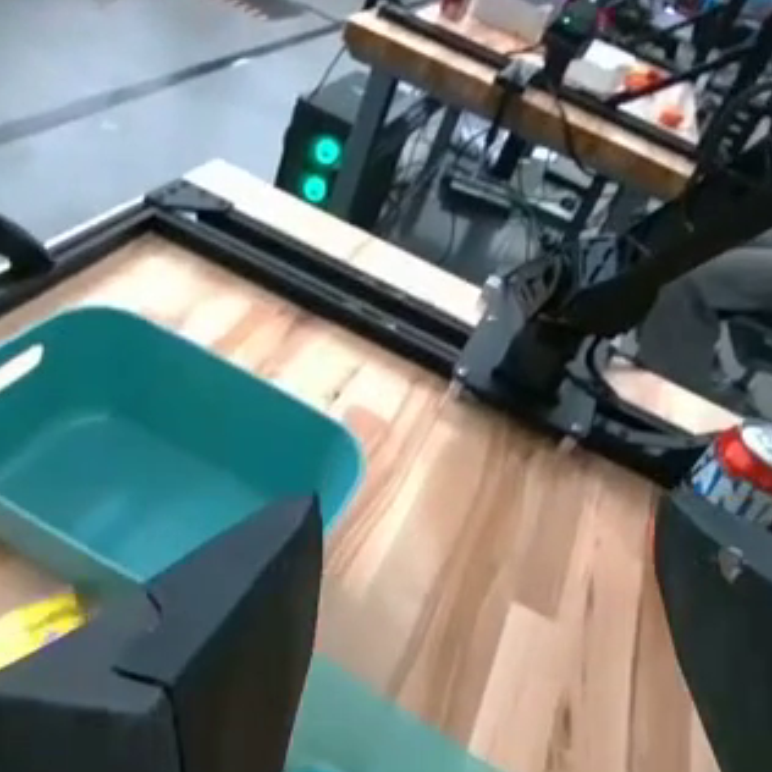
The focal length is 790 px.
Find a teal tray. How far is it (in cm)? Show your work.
Location: (123, 445)
Edge pixels: (70, 582), (198, 348)
Span in pixels = sqrt((198 - 70)^2 + (582 - 348)^2) = 267 px
Physical span ≈ 15.6 cm
Depth = focal length * physical span / span in pixels = 790 * 15.6 / 267 = 46.2 cm
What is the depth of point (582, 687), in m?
0.487
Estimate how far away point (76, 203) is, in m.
2.351
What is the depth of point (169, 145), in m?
2.854
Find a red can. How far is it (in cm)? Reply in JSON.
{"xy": [748, 472], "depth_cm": 53.5}
